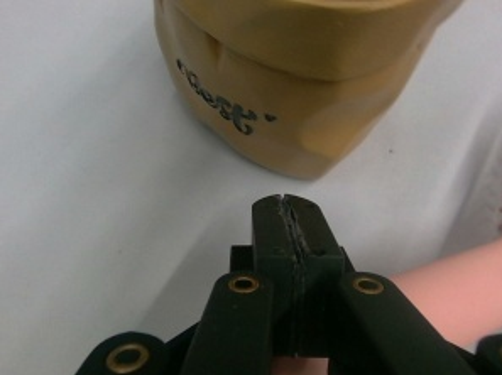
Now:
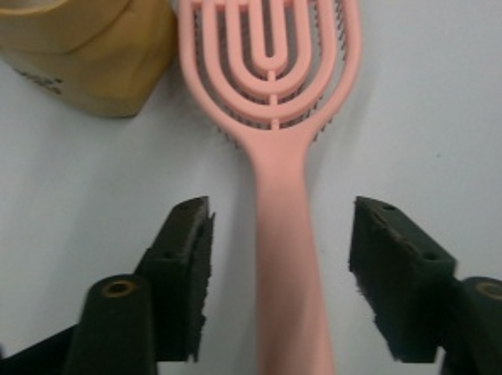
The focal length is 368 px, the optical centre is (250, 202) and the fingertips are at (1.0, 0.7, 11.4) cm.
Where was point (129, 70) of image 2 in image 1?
[356, 125]
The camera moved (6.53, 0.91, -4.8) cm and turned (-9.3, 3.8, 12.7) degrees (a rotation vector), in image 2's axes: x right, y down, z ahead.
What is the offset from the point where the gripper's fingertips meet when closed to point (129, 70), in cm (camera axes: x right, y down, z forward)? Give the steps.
In image 1: (356, 125)
Lens distortion: small
Without the rotation = (356, 125) rotated by (9.3, -3.8, -12.7) degrees = (308, 42)
Shift in x = 308 − 129 = 179 px
Pixels from centre = 308 − 250 = 58 px
Depth = (focal length × move right − pixels from centre × move ahead) / shift = (368 × 6.53 − 58 × (-4.8)) / 179 = (2403.04 − (-278.4)) / 179 = 2681.44 / 179 = 15.0 cm
Right of the camera = (x − centre x) × depth / focal length = (129 − 250) × 15.0 / 368 = -4.9 cm
Down from the camera = (y − centre y) × depth / focal length = (70 − 202) × 15.0 / 368 = -5.4 cm
From the fingertips = (right, down, depth) − fingertips = (-4.9, -5.4, 15.0) − (1.0, 0.7, 11.4) = (-5.9, -6.1, 3.6) cm
Between the fingers? no
